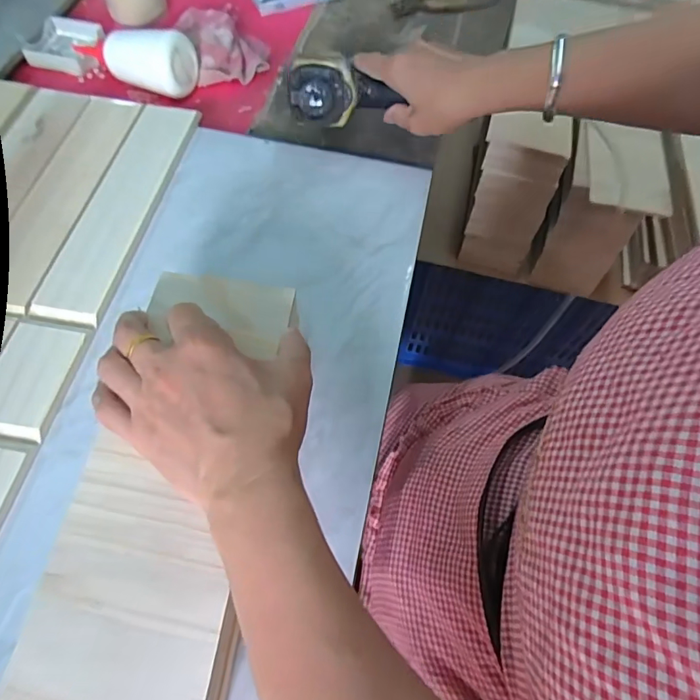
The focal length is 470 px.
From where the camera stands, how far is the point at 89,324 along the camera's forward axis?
15.32 inches

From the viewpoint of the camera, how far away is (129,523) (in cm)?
26.7

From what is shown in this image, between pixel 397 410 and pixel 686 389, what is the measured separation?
33.4 cm

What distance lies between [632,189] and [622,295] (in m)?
0.236

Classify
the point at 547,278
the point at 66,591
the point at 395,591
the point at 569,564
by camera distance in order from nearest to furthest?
the point at 569,564
the point at 66,591
the point at 395,591
the point at 547,278

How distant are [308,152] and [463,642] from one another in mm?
454

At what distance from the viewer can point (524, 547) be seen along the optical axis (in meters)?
0.188

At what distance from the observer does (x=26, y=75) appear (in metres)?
0.578

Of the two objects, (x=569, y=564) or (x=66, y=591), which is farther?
(x=66, y=591)

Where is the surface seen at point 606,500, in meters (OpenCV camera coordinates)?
(0.079, 0.046, 0.144)

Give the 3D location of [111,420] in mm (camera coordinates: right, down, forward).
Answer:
(-140, 42, 276)

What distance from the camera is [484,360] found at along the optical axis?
1.098 m

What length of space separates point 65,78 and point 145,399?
542 millimetres

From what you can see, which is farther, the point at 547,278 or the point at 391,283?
the point at 547,278

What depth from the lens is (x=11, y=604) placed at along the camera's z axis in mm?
298

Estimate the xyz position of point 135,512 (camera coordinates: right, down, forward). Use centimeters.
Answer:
(-12.3, 9.3, 27.0)

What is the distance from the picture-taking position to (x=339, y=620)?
20.0 cm

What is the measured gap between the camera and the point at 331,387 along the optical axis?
38.2cm

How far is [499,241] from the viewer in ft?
2.410

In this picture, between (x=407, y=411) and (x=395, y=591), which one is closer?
(x=395, y=591)

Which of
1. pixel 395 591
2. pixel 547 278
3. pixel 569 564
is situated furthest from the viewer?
pixel 547 278

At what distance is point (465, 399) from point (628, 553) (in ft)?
1.028
